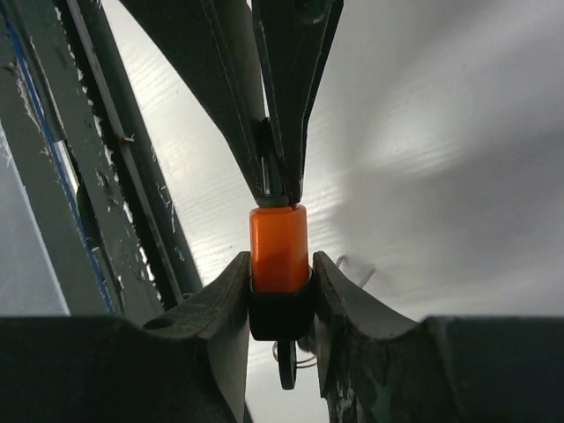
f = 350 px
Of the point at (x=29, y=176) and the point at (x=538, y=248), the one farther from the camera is the point at (x=29, y=176).
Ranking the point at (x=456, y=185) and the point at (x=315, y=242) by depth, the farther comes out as the point at (x=315, y=242).
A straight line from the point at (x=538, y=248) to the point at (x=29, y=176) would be 0.379m long.
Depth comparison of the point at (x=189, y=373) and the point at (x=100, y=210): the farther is the point at (x=100, y=210).
